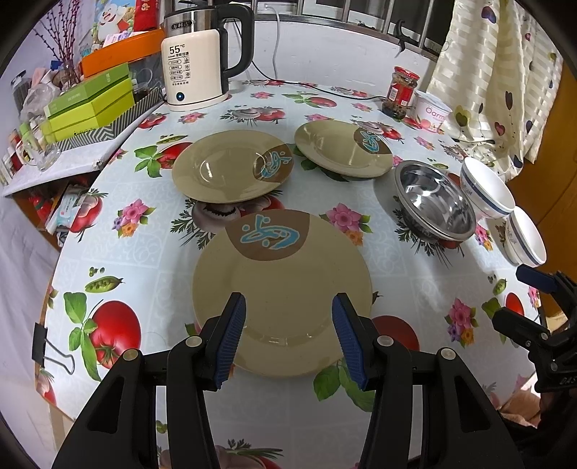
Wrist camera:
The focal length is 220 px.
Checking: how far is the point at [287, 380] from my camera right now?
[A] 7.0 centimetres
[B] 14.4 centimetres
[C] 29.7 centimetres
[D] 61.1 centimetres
[B]

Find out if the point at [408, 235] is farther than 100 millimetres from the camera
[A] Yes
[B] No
[A]

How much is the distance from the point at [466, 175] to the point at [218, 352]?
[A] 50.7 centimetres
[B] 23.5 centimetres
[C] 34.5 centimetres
[C]

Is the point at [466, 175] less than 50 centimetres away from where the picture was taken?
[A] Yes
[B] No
[A]

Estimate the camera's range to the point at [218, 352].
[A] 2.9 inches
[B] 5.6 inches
[A]

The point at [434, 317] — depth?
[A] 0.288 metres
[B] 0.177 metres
[B]

